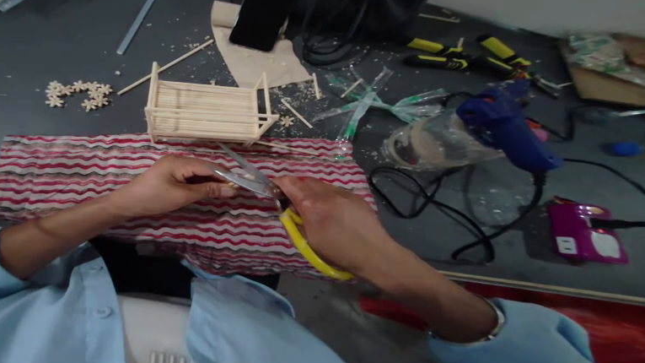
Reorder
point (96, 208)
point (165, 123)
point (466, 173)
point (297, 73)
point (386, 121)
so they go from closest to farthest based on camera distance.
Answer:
point (96, 208)
point (165, 123)
point (297, 73)
point (386, 121)
point (466, 173)

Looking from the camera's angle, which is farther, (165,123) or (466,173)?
(466,173)

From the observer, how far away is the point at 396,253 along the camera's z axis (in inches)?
11.31

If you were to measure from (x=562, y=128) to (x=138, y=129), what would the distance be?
714 millimetres

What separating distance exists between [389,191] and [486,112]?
0.16 m

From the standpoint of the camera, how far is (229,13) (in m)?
0.37

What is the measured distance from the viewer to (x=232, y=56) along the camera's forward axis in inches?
14.63

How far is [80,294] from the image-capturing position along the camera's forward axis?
167 mm

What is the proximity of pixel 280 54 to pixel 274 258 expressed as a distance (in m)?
0.39

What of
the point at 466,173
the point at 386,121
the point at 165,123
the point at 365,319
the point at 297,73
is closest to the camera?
the point at 165,123

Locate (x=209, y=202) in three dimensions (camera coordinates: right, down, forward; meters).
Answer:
(-0.123, 0.034, 0.290)

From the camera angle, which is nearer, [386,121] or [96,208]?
[96,208]

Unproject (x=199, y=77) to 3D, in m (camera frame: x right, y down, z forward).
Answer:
(-0.163, -0.196, 0.336)

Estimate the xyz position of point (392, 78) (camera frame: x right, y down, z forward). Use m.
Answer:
(0.103, -0.225, 0.514)

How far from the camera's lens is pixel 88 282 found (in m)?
0.19

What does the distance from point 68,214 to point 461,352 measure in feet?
1.23

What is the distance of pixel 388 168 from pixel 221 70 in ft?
0.98

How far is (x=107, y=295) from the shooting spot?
0.589 ft

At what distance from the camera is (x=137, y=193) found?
206 millimetres

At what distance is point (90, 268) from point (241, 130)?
0.26 meters

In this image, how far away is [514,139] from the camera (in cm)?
35.5

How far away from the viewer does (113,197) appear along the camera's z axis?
20.2 centimetres
